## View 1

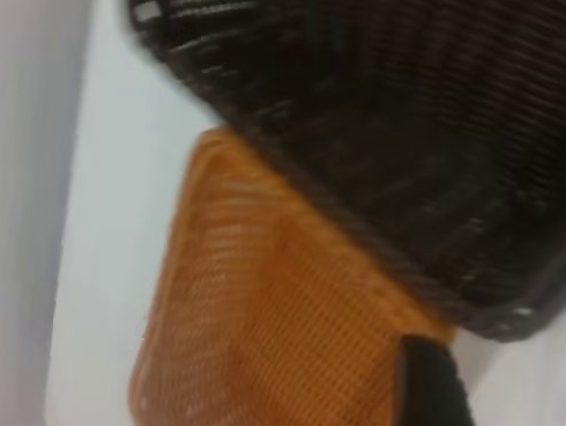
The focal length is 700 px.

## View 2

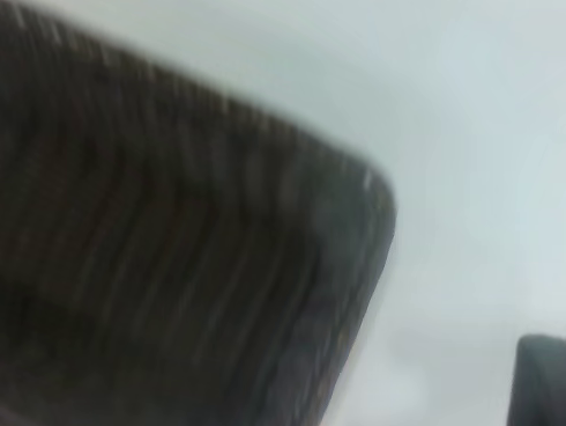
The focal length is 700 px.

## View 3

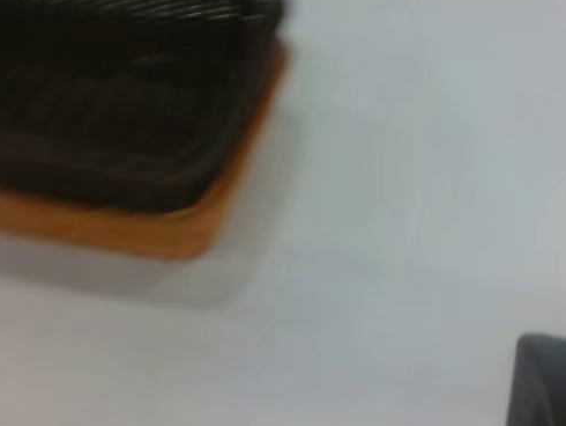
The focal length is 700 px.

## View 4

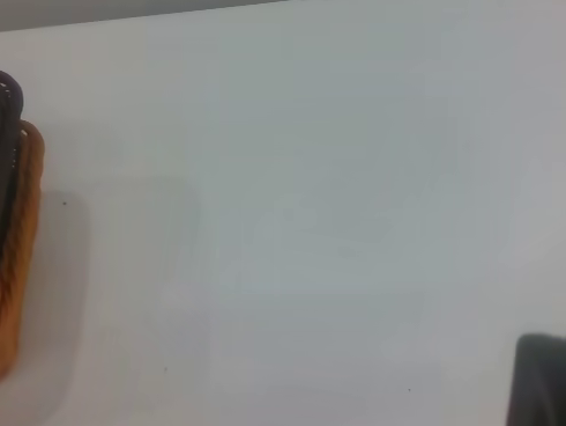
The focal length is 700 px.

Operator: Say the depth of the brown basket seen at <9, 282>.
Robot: 39.9 cm.
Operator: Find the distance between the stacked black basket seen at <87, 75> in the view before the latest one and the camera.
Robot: 58.1 cm.
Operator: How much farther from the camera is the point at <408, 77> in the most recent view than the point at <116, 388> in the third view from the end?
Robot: 17.5 cm.
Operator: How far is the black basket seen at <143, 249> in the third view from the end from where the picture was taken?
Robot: 48.6 cm.
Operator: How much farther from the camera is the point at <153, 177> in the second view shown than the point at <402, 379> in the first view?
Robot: 38.7 cm.
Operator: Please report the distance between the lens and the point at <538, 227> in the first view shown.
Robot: 33.0 cm.
